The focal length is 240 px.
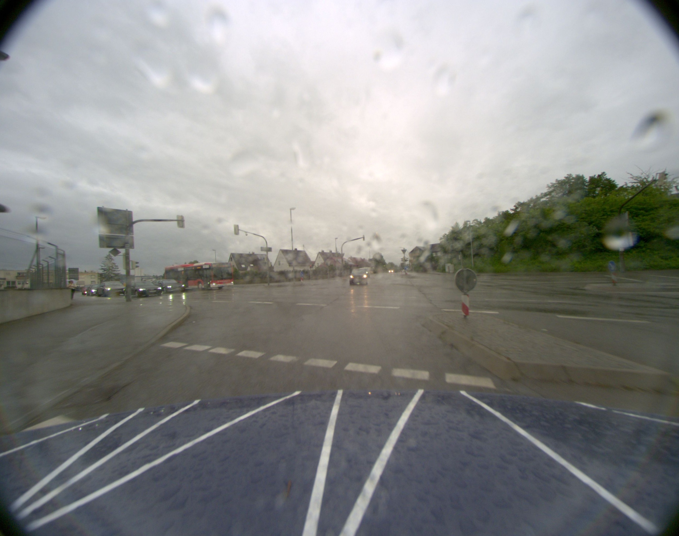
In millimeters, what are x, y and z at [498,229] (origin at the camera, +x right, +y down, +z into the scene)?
(24086, -6255, 36450)

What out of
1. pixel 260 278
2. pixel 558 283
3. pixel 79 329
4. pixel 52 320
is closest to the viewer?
pixel 79 329

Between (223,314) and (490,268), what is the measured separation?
34982 mm

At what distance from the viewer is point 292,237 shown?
25.1 m

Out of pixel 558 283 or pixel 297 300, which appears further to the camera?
pixel 558 283

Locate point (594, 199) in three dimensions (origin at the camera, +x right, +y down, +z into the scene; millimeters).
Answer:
(30252, -8527, 28408)

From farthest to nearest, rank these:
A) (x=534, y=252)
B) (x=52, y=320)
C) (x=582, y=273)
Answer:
(x=534, y=252) → (x=582, y=273) → (x=52, y=320)

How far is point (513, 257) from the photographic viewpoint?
1283 inches

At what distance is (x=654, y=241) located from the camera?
23449 millimetres

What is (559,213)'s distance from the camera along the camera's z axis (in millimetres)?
30426

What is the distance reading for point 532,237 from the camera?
30.3 m

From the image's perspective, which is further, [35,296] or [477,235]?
[477,235]

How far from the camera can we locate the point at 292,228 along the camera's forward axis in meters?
25.1

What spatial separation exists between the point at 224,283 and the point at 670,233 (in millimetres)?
44467

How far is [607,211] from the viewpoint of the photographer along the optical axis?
27.1 metres

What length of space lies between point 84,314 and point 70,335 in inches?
181

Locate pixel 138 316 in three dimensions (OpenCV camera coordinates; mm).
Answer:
(-7658, 1726, 9043)

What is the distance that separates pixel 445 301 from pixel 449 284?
9556 millimetres

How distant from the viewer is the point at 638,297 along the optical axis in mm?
9983

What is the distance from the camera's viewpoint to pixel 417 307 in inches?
360

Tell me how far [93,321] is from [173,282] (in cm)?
2159

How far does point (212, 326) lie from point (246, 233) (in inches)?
736

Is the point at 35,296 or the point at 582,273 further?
the point at 582,273
